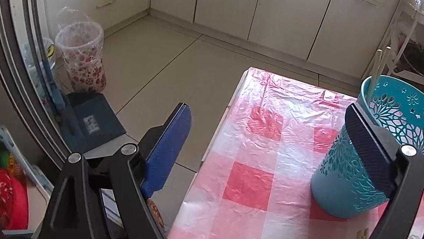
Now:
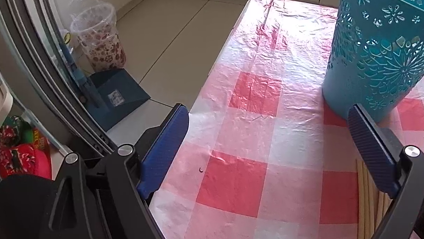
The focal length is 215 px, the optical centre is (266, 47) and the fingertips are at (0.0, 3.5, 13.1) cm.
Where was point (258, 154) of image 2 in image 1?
out of view
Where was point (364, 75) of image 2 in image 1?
[357, 191]
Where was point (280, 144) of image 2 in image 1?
[269, 236]
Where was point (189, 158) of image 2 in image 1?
out of view
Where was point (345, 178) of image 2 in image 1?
out of view
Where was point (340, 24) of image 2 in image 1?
[341, 146]
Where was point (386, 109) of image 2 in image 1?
[368, 209]
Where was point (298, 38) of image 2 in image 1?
[292, 127]
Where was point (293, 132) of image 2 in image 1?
[281, 226]
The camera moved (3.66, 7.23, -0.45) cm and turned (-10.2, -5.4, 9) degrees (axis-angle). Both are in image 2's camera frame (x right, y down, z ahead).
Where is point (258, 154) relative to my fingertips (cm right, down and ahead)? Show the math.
In image 1: out of view, so can't triangulate
Depth by eye ≈ 19.1 cm
Right of the camera ≈ -0.8 cm
Down from the camera ≈ 10.5 cm
Offset = (right, down, depth) - fingertips = (-0.8, 10.5, 19.1) - (0.0, 3.5, 13.1) = (-0.8, 7.0, 6.0) cm
Would the fingertips close on that exact spot? no
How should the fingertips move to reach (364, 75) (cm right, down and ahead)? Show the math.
In image 1: (357, 191)
Lens distortion: too large to triangulate
Depth by eye ≈ 18.5 cm
Right of the camera ≈ 9.2 cm
Down from the camera ≈ 2.6 cm
Offset = (right, down, depth) - fingertips = (9.2, 2.6, 18.5) - (0.0, 3.5, 13.1) = (9.2, -0.9, 5.4) cm
Would the fingertips close on that exact spot? no
